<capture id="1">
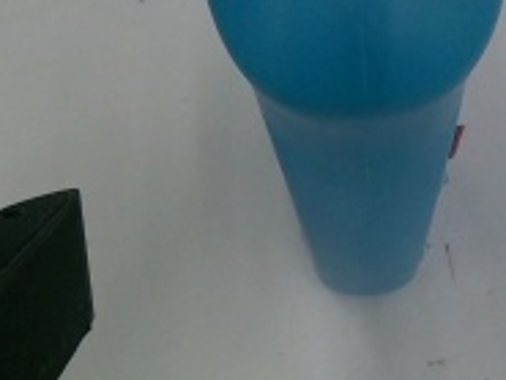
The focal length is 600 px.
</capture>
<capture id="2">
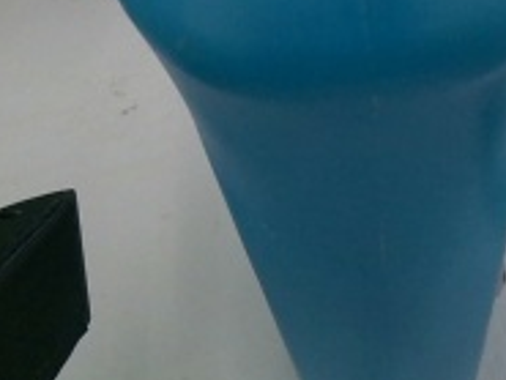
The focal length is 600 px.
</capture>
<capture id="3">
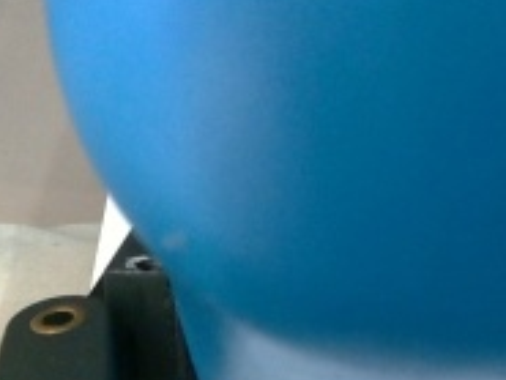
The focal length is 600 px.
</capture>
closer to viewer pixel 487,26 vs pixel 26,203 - pixel 487,26
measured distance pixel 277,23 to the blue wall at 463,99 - 1.4 centimetres
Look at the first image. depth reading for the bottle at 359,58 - 8.9 centimetres
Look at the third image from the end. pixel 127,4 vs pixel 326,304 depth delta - 7.1 centimetres
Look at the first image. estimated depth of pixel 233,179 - 26.1 centimetres
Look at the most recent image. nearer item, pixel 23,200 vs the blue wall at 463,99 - the blue wall at 463,99
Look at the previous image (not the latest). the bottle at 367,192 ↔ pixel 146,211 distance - 18.5 centimetres
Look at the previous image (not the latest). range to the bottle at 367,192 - 6.2 centimetres
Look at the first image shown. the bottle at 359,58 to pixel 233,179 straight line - 17.4 centimetres
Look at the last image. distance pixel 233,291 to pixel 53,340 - 3.5 centimetres
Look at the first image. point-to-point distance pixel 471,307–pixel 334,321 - 5.3 centimetres
